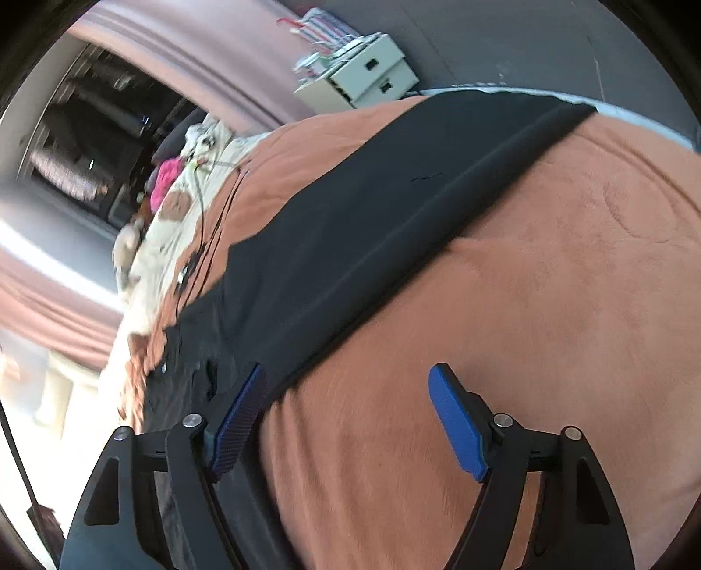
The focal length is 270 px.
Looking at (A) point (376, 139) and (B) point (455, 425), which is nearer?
(B) point (455, 425)

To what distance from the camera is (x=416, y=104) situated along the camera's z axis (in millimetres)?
241

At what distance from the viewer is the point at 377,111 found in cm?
28.3

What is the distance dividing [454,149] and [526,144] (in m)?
0.061

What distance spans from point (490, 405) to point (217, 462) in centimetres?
10.9

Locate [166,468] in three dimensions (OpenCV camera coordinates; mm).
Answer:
(-55, 54, 58)

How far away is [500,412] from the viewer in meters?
0.098

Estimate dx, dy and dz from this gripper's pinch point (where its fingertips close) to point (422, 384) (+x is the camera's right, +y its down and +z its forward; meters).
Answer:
(0.038, 0.010, 0.002)

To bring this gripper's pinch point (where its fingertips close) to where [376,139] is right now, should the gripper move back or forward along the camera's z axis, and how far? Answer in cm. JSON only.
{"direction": "forward", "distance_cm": 12.4}

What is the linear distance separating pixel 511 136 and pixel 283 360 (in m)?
0.239

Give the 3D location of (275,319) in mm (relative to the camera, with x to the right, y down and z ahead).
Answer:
(-61, 23, 234)

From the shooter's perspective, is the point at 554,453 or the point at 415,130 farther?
the point at 415,130

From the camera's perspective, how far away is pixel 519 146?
138mm

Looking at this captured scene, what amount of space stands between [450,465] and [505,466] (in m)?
0.057

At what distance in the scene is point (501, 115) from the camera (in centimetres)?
16.3

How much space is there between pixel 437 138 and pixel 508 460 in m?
0.232

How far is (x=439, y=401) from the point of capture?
0.318 feet

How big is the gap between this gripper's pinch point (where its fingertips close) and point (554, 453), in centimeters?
9.8

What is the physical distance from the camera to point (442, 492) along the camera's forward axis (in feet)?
0.312

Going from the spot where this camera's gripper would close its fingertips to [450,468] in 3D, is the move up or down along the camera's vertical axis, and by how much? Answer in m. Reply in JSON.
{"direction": "down", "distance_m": 0.043}

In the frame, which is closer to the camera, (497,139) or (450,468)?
(450,468)

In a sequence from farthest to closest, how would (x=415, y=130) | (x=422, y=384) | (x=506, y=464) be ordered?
(x=415, y=130) → (x=422, y=384) → (x=506, y=464)

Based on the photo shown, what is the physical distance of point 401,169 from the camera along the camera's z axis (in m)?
0.210

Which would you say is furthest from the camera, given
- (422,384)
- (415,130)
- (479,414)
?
(415,130)

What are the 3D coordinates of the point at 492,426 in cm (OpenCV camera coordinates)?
(4.6, 4.1, 6.9)

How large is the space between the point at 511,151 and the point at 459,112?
0.299 feet

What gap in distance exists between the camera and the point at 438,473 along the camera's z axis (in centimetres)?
10.1
